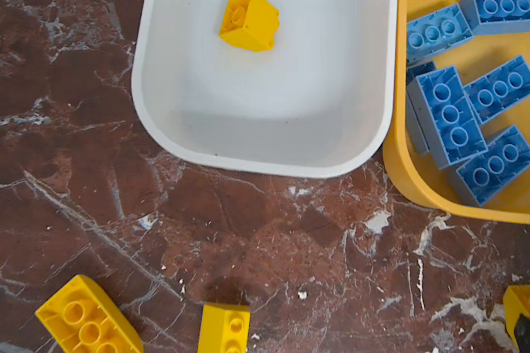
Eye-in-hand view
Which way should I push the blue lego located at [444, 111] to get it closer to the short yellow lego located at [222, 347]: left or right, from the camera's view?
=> left
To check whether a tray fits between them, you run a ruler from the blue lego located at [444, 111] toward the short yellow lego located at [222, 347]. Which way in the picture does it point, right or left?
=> left
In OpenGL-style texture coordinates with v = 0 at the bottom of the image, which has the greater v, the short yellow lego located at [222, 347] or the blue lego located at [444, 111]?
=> the blue lego
